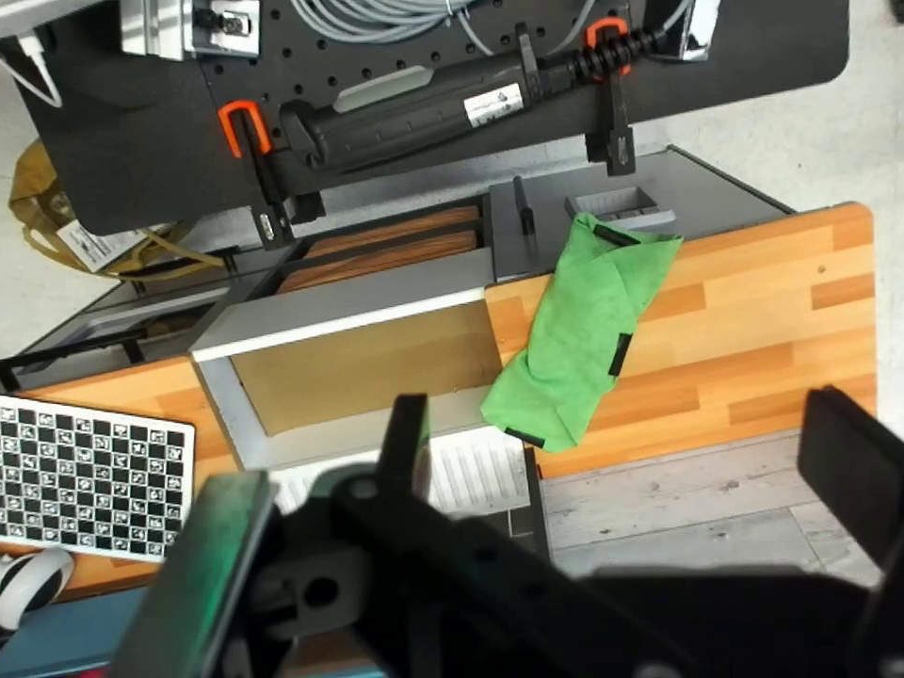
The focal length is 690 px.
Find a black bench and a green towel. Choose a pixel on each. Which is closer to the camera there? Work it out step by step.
Black bench: pixel (137, 179), depth ≈ 60.8 cm
Green towel: pixel (579, 330), depth ≈ 72.1 cm
Comparison: 60.8 < 72.1
Closer to the camera: black bench
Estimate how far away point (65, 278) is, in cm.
136.5
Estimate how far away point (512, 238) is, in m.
0.878
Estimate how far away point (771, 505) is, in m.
0.675
